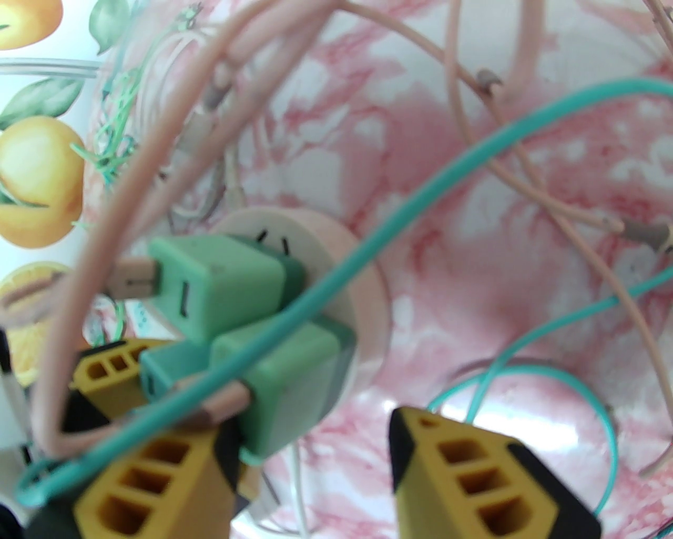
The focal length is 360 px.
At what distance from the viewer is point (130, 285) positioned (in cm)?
10.2

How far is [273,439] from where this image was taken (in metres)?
0.09

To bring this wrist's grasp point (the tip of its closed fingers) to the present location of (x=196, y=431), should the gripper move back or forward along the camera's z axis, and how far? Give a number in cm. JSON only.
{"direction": "back", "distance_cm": 1.8}

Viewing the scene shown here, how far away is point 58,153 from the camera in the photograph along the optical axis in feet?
1.82

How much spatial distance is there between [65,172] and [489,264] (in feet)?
2.51

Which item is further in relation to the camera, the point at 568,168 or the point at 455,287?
the point at 455,287

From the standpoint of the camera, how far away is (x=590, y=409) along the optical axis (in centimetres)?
8.4

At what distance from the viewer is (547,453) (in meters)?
0.10

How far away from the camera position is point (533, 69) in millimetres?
91

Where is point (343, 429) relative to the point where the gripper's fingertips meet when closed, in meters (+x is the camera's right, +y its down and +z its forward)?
(0.012, 0.040, 0.074)

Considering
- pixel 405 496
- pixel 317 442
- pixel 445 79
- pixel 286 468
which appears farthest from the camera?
pixel 286 468

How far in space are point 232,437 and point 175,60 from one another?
0.31 meters

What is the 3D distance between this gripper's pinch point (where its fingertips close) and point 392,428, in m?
0.02

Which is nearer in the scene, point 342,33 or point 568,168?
point 568,168

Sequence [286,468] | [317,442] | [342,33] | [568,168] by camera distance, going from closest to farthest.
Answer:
[568,168] → [342,33] → [317,442] → [286,468]

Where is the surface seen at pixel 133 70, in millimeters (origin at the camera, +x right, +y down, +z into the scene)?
(-219, -222, 331)

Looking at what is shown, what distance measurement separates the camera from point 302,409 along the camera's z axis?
0.330ft

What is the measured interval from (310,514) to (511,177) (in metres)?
0.23

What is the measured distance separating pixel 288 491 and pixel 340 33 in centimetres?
27.9

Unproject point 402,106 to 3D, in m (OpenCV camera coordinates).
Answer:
(0.035, -0.060, 0.130)

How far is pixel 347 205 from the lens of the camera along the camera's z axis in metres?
0.15

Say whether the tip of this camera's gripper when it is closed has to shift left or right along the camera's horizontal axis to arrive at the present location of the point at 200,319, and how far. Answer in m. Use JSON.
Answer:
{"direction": "left", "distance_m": 0.036}

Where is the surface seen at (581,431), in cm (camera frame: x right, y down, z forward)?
(9.9, 6.5, 8.6)

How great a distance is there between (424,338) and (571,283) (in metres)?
0.06

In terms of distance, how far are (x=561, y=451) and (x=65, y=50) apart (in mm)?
860

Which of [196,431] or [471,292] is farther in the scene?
[471,292]

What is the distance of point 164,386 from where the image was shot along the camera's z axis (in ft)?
0.37
